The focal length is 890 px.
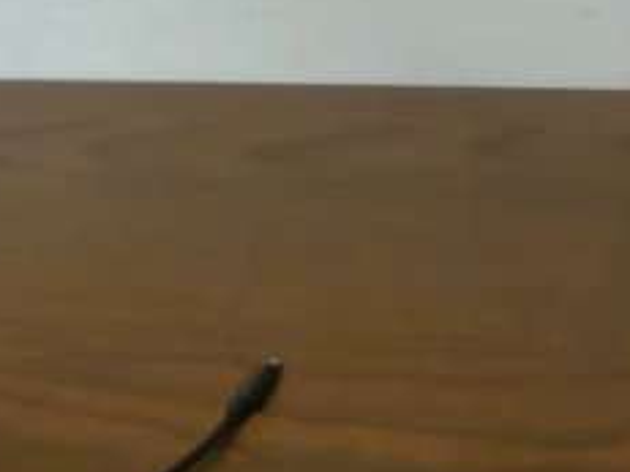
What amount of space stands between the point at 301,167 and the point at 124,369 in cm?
18.2

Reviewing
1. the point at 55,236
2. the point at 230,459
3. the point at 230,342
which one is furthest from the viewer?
the point at 55,236

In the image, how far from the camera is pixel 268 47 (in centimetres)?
60.4

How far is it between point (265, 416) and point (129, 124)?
290 mm

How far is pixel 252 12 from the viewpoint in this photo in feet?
1.943

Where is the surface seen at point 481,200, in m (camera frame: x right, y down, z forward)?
(0.089, -0.019, 0.466)

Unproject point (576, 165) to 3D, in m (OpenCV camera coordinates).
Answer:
(0.150, -0.040, 0.493)

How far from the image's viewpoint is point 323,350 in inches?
14.78

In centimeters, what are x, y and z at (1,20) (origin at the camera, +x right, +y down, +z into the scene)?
(-21.8, -15.2, 63.3)

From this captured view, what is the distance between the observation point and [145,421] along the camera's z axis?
34.9 cm

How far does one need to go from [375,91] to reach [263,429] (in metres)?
0.315

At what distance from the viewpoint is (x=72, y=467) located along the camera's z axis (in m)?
0.334

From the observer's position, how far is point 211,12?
1.962ft

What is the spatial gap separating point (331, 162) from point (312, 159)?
0.040 ft

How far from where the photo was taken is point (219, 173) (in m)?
0.516

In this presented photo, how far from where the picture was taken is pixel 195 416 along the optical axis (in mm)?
349

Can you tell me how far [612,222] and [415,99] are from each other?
0.605ft

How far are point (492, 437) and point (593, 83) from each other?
0.327 metres

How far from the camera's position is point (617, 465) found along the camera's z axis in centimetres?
30.8

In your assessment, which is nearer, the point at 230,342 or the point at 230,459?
the point at 230,459

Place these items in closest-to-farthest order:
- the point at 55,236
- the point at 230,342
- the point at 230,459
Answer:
the point at 230,459, the point at 230,342, the point at 55,236

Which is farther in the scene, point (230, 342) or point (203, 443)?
point (230, 342)
